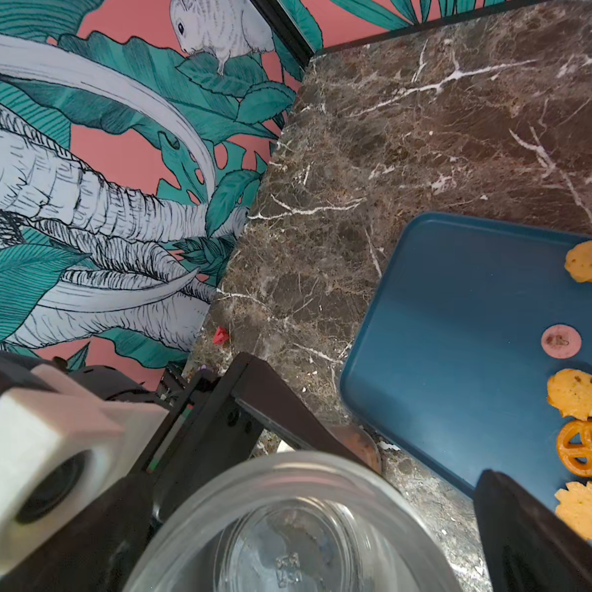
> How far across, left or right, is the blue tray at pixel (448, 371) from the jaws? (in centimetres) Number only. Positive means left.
-16.0
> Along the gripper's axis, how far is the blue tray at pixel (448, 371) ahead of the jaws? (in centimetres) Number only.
24.9
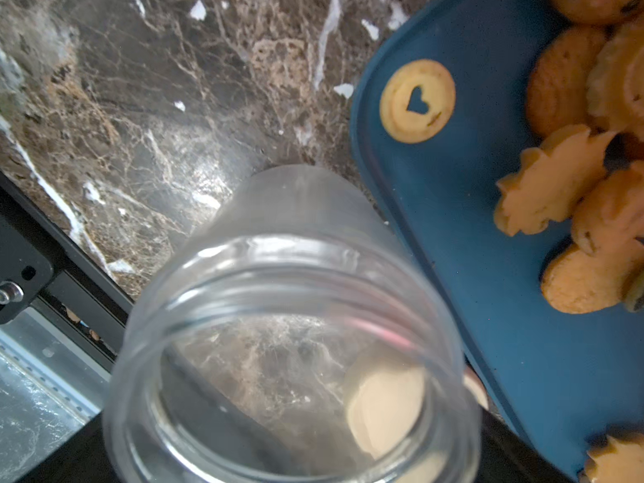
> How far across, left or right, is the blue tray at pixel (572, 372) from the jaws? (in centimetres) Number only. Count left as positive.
-16.5
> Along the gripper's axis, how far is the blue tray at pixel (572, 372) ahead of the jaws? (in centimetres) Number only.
5.2
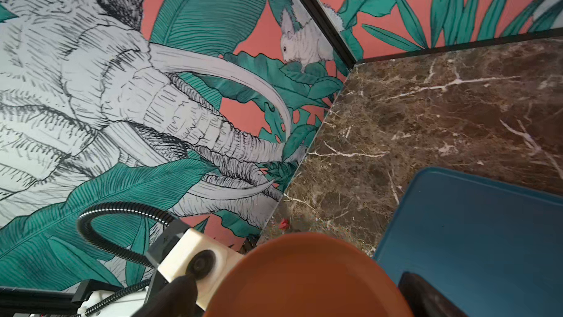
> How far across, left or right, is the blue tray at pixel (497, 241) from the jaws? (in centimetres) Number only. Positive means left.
-31.1
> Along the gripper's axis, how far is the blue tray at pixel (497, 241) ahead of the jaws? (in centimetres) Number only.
17.8
